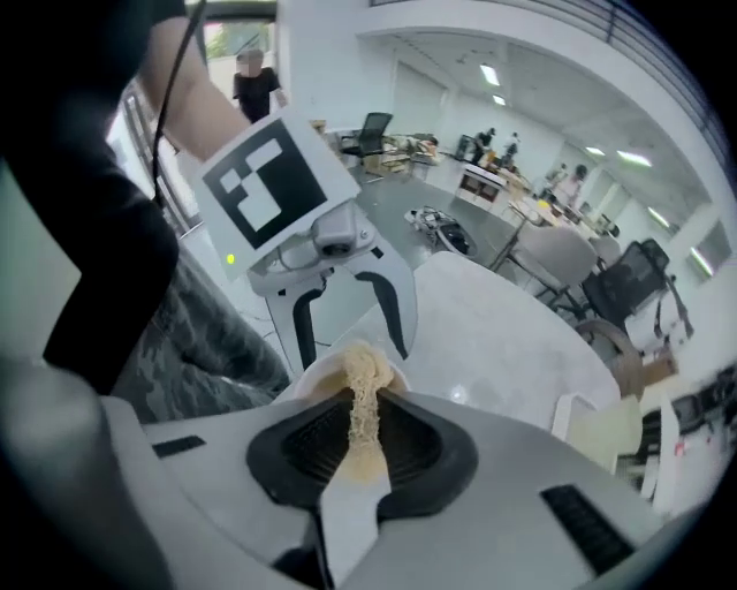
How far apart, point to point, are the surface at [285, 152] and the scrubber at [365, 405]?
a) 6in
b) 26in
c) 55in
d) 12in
a
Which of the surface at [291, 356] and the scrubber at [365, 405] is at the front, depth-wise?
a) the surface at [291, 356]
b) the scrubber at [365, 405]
b
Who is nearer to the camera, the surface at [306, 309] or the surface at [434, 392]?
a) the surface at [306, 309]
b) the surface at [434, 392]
a
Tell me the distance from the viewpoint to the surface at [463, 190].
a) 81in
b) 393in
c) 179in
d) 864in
a
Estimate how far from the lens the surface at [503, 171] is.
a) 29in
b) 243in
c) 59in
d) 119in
d
